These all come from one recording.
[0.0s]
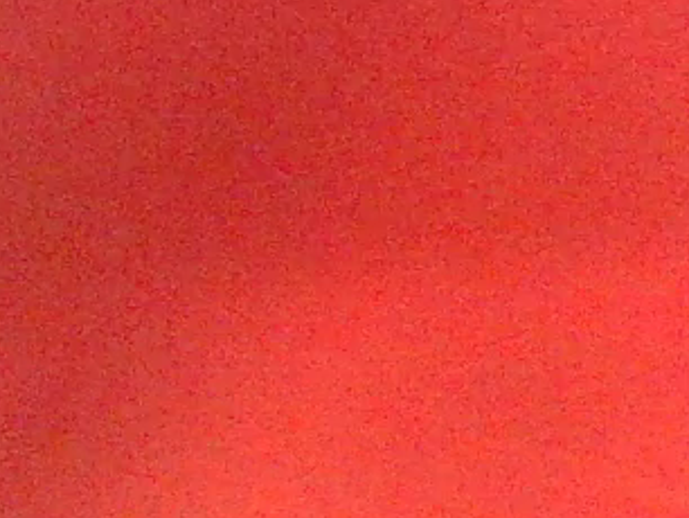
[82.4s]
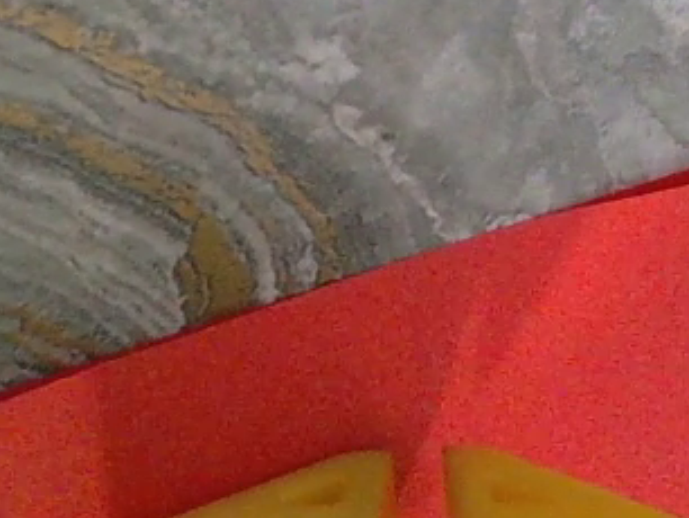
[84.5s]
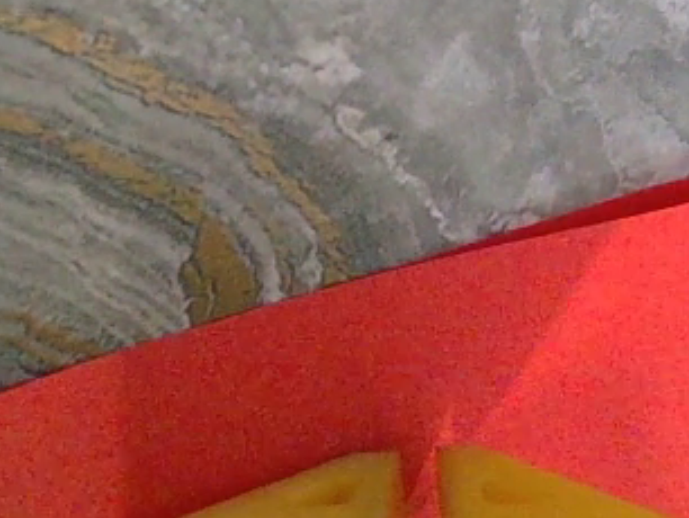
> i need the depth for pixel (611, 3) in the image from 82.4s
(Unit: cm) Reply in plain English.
I'd estimate 9.1 cm.
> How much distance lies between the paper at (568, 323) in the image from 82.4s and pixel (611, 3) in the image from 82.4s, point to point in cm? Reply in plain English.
It comes to 3.6 cm.
